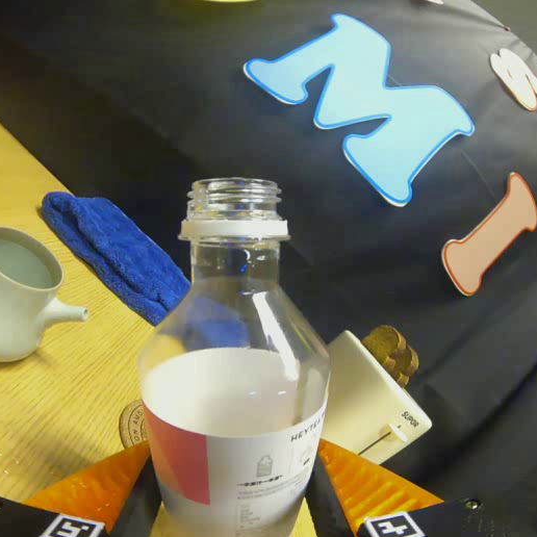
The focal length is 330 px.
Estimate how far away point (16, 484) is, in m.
0.119
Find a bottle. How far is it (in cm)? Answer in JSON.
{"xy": [234, 356], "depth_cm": 8.3}
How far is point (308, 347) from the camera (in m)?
0.091
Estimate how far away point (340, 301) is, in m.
0.503
